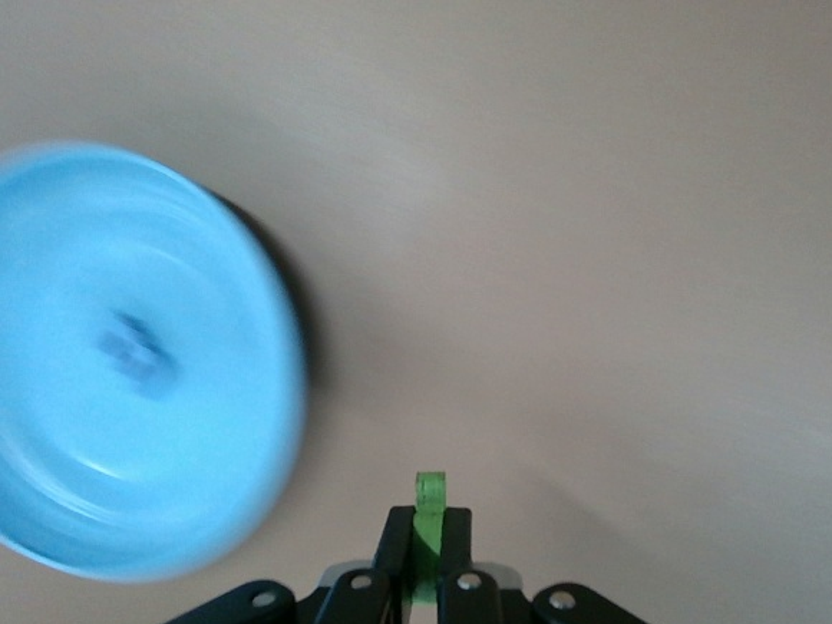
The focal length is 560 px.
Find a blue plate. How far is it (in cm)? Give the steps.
Pixel: (154, 373)
Edges: (152, 161), (152, 578)
Apparent span = 578 - 161 = 417 px
Real span ≈ 19.0 cm
Depth = focal length × real span / apparent span = 560 × 19.0 / 417 = 25.5 cm
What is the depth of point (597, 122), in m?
0.24
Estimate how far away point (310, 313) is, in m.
0.26
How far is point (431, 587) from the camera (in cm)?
13.9
